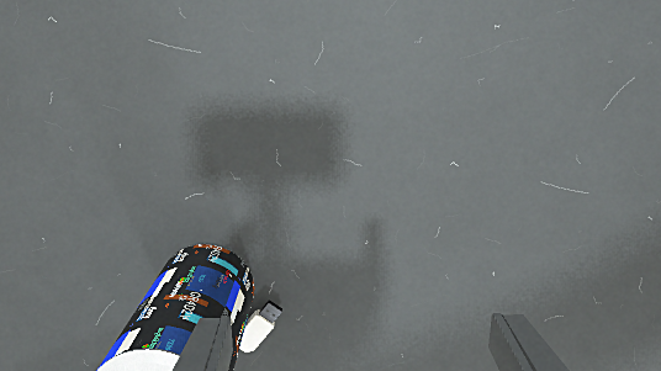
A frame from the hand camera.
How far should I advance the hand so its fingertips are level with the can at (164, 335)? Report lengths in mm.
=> 108 mm
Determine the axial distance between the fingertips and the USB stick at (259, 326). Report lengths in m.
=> 0.20 m
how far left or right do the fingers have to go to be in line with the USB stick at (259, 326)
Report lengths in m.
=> 0.05 m left
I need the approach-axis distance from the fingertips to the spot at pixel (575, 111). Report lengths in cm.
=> 21 cm
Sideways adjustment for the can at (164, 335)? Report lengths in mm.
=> 87 mm left
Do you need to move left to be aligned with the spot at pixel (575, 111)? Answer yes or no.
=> No
